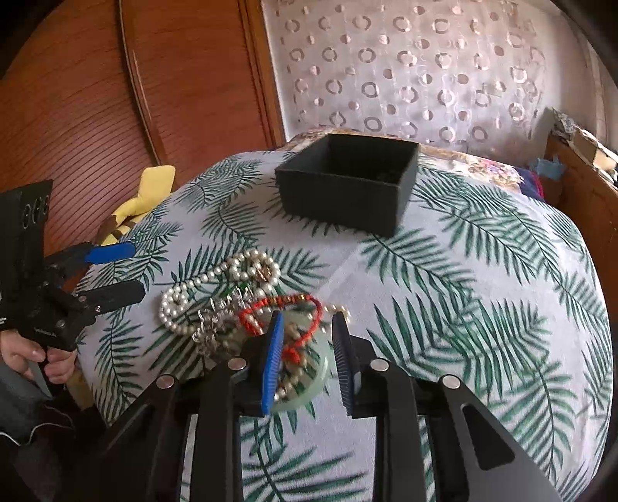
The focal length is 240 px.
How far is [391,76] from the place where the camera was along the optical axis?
1.41 m

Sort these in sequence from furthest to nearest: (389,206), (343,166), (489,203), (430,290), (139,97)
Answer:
(139,97), (343,166), (489,203), (389,206), (430,290)

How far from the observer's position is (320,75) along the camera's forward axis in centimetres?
165.9

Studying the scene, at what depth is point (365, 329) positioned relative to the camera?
0.516ft

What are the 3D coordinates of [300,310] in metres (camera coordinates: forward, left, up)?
(0.176, 0.005, -0.037)

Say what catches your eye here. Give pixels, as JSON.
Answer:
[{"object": "twisted red cord", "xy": [318, 315]}, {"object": "pale green ring", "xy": [313, 388]}]

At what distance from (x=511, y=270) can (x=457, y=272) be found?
2.55 inches

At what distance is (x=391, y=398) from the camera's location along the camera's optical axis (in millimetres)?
62

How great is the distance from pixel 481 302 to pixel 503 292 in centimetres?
2.9

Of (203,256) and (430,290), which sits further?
(203,256)

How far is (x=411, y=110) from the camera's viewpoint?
1.55m

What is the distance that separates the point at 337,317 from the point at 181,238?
24.6 cm

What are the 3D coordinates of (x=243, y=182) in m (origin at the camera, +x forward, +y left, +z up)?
(0.361, 0.104, 0.126)

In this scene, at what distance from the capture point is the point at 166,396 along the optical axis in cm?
5.8

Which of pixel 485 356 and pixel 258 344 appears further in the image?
pixel 485 356

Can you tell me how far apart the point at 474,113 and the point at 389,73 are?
0.76m

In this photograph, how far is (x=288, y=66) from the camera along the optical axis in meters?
1.69

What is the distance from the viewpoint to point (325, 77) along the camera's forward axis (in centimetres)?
165.3
